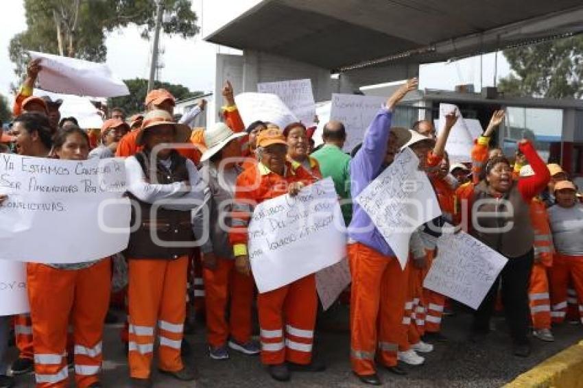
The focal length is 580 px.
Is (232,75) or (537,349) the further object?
(232,75)

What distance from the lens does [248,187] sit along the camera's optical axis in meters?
4.14

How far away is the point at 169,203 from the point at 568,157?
1328cm

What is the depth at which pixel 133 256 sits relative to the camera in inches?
150

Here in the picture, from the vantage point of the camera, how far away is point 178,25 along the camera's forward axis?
101 feet

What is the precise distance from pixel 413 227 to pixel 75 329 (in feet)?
7.89

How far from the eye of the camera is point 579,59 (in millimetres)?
40438

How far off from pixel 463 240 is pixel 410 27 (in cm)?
1252

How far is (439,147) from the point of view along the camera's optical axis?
5031 mm

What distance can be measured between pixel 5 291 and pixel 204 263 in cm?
138

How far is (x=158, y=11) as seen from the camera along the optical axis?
1972 cm

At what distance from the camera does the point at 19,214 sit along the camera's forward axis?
334 centimetres

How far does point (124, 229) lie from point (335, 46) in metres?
17.1

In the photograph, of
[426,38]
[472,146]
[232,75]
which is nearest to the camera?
[472,146]

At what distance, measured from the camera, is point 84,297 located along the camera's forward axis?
11.9ft

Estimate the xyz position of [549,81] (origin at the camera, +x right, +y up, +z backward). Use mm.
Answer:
(18590, 8094, -42062)

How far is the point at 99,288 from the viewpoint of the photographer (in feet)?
12.1

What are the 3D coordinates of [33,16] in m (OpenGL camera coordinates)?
(-13.80, 9.54, -31.23)

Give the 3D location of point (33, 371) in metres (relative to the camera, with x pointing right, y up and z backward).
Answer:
(-1.79, -1.23, -4.05)

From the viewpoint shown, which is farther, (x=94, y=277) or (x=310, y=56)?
(x=310, y=56)

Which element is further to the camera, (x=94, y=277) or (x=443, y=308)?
(x=443, y=308)

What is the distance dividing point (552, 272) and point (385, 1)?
10.6 metres

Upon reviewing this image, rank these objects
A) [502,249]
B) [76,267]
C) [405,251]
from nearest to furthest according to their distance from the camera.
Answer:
[76,267] < [405,251] < [502,249]
